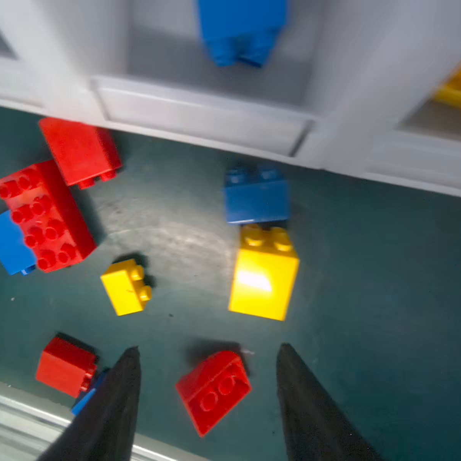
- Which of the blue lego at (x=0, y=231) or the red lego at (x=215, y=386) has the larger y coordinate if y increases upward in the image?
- the blue lego
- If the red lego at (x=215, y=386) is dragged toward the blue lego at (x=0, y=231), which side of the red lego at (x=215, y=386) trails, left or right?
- right
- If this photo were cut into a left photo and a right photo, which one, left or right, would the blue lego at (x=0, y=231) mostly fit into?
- left
